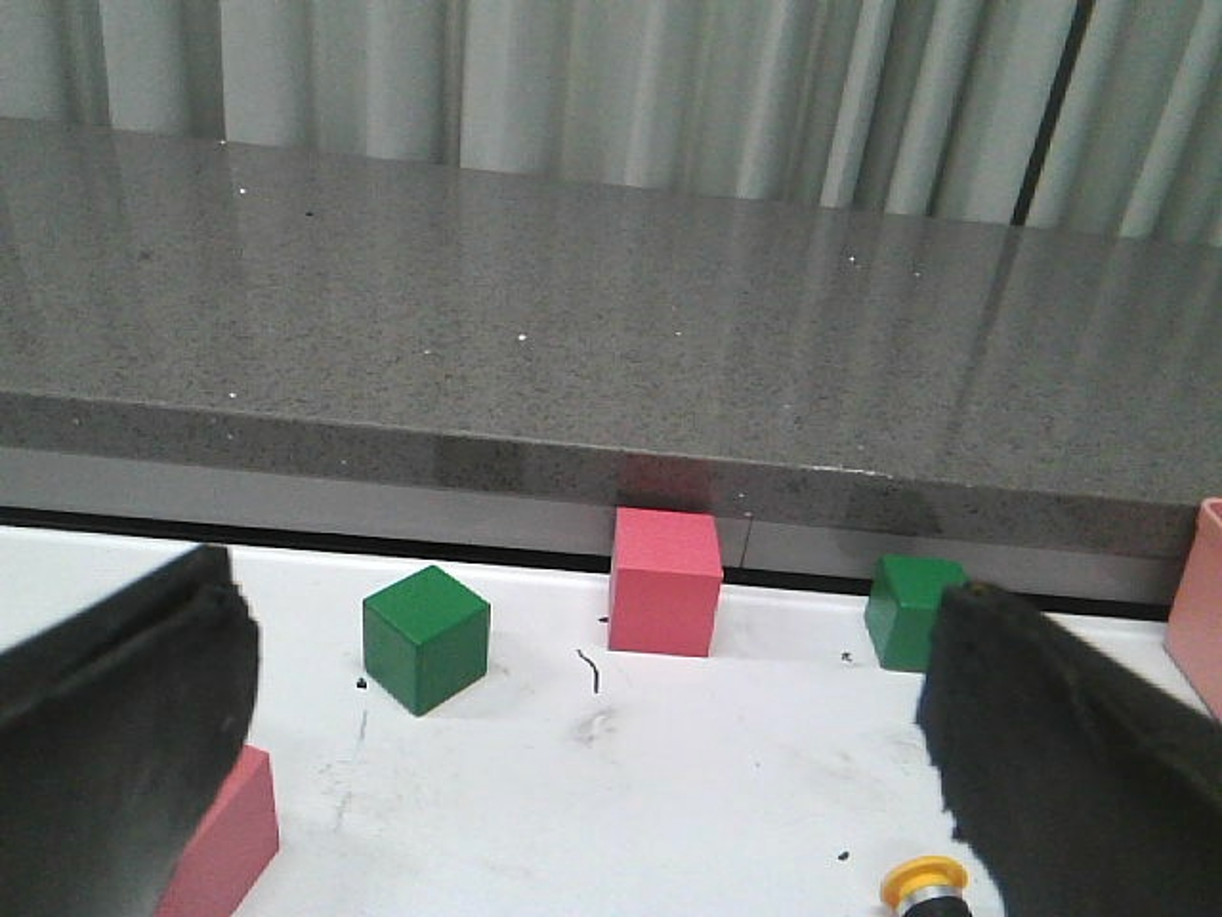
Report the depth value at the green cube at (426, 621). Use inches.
18.9 in.
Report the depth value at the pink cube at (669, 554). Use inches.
20.8 in.
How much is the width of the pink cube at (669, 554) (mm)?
60 mm.
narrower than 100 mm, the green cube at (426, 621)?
Yes.
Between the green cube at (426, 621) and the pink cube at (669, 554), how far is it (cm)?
13.9 cm.
